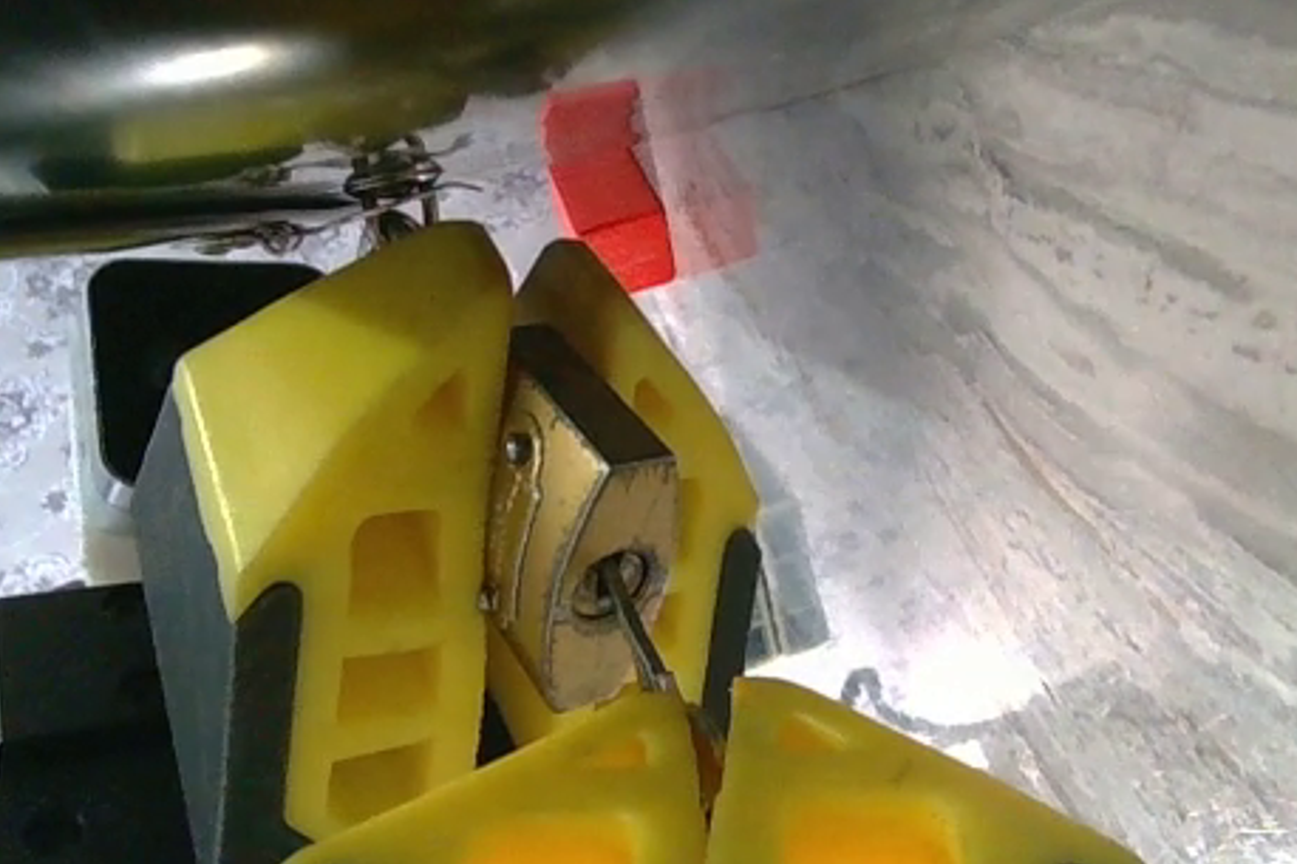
1. Can you estimate how wide the padlock at pixel [579, 531] actually is?
about 1.8 centimetres
2. How far off is the key at pixel [644, 647] from the keyhole at pixel [610, 576]?
about 0.8 centimetres
3. If I'm looking through this camera, how far away is the padlock at pixel [579, 531]?
about 9.8 centimetres
4. Along whichever side is longest, how long is the padlock at pixel [579, 531]?
about 3.3 centimetres
